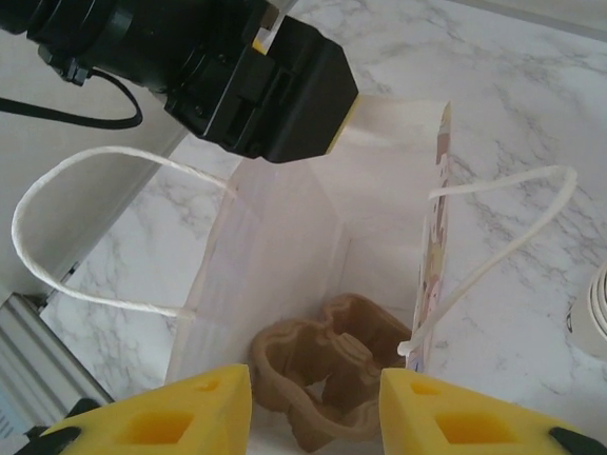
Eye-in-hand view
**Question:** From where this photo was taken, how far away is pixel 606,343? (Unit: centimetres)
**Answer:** 30.4 centimetres

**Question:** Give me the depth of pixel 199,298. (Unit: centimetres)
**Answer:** 21.1 centimetres

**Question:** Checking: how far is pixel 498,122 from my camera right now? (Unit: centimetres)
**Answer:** 50.2 centimetres

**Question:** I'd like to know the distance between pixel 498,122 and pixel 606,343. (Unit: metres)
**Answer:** 0.293 metres

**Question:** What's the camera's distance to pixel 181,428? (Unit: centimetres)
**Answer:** 7.1 centimetres

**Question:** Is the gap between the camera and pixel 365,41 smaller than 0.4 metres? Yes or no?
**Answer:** No

